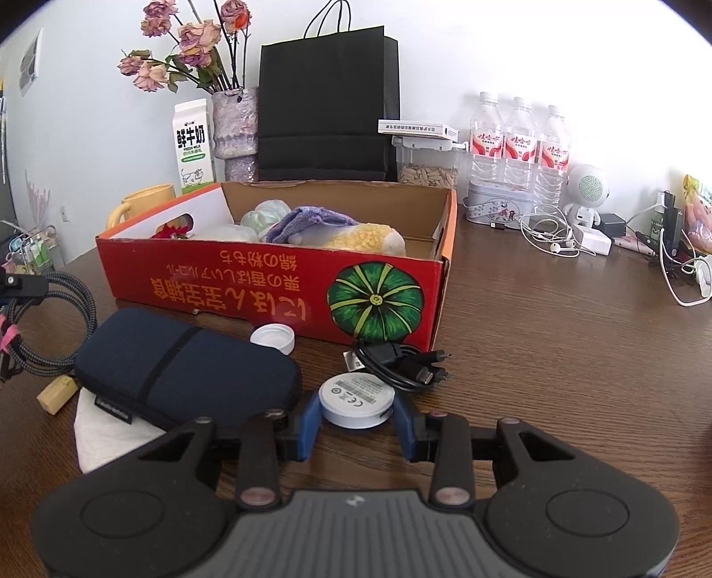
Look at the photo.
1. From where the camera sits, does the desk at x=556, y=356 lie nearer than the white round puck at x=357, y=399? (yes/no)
no
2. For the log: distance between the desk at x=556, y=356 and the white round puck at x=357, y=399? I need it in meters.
I'd say 0.160 m.
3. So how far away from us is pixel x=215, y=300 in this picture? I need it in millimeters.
About 235 mm from the camera.
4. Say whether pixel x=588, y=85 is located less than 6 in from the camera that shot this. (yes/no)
no
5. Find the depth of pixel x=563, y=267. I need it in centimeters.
Its depth is about 34.9 cm.
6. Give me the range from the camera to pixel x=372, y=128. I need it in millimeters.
It's about 468 mm away.
